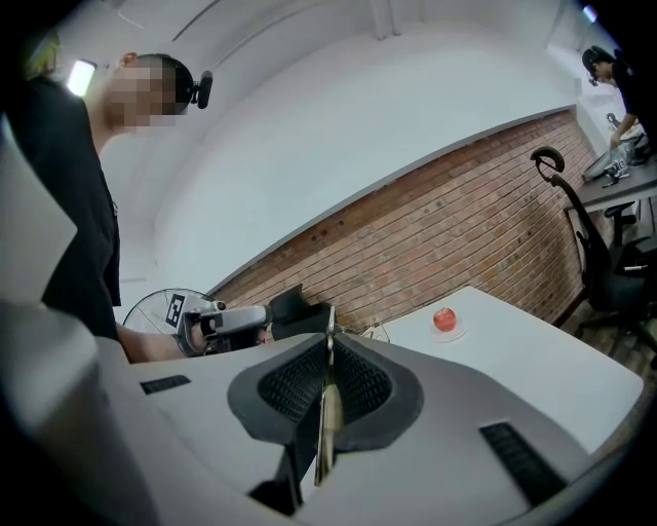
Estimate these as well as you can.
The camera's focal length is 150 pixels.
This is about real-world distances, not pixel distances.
> Please compute the straight-line distance between point (442, 157) and point (364, 118).
Best guess: 0.499 m.
> I want to know how far point (450, 258) is from the camera.
I'd estimate 0.698 m.
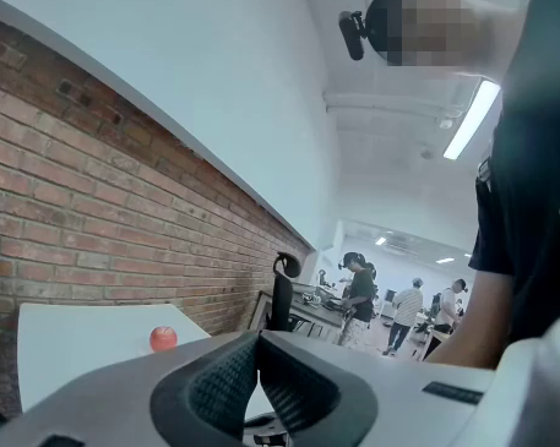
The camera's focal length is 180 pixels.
> Please compute the straight-line distance between point (411, 131) and point (143, 218).
Best guess: 2.929 m.
> I want to know how far point (112, 284) is from the camera.
I'd estimate 0.492 m.
